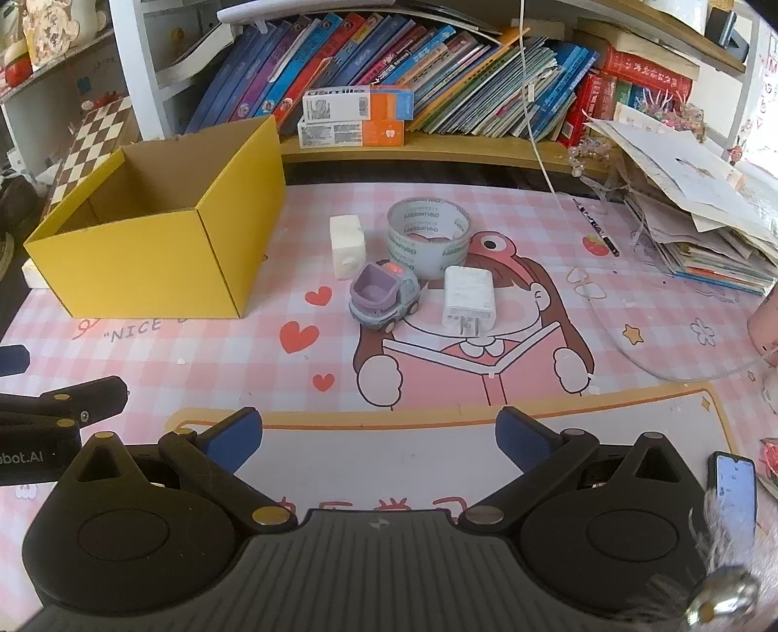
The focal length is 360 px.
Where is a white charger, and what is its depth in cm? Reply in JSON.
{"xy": [468, 288], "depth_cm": 30.2}
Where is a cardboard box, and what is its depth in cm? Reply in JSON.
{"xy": [166, 231], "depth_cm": 23.7}
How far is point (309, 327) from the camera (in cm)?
31.0
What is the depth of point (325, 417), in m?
0.26
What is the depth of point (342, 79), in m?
0.43
